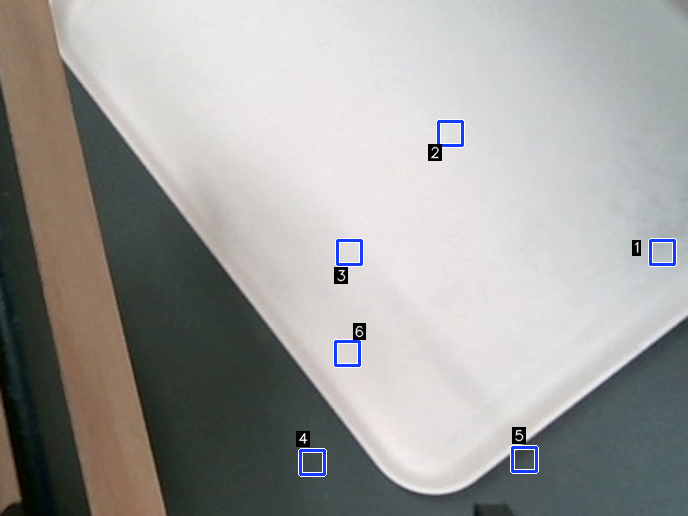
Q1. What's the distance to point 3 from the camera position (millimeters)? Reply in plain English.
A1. Measured from the camera, point 3 is 396 millimeters away.

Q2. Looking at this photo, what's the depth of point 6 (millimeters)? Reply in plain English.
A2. Measured from the camera, point 6 is 392 millimeters away.

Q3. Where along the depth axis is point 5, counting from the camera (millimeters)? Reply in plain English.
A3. The camera's distance to point 5 comes out to 371 millimeters.

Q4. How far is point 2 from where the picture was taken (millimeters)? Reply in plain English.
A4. The depth of point 2 is 389 millimeters.

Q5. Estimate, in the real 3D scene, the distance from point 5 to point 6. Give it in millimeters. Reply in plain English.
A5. As the crow flies, point 5 to point 6 is 106 millimeters.

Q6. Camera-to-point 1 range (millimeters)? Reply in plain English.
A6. From where the picture was taken, point 1 is about 363 millimeters away.

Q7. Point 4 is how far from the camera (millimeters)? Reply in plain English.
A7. Measured from the camera, point 4 is 393 millimeters away.

